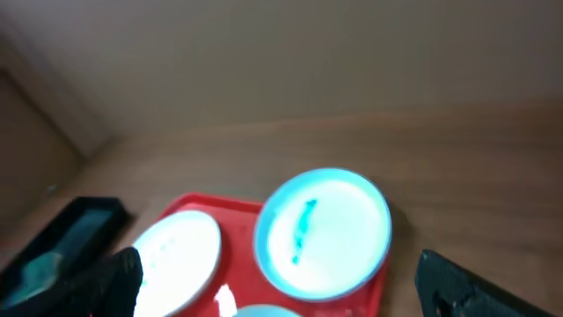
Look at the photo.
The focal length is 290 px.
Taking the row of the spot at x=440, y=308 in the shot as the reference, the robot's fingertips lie above it.
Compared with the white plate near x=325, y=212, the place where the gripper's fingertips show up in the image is lower.
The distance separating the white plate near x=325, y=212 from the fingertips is 32.2 centimetres.
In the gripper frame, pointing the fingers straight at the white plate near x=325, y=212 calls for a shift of 6.5 centimetres right and 16.9 centimetres down.
